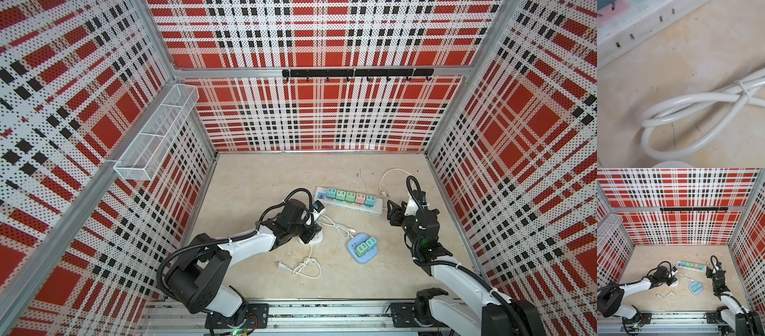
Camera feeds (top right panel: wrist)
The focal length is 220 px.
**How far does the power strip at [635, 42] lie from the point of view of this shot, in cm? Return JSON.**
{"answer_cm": 20.6}

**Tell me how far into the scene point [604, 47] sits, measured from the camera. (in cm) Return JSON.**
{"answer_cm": 18.8}

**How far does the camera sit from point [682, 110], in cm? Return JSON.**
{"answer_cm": 17.6}

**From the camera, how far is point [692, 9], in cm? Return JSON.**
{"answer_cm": 21.8}

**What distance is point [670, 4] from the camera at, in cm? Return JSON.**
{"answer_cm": 19.6}

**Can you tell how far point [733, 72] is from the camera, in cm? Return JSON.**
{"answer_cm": 19.4}

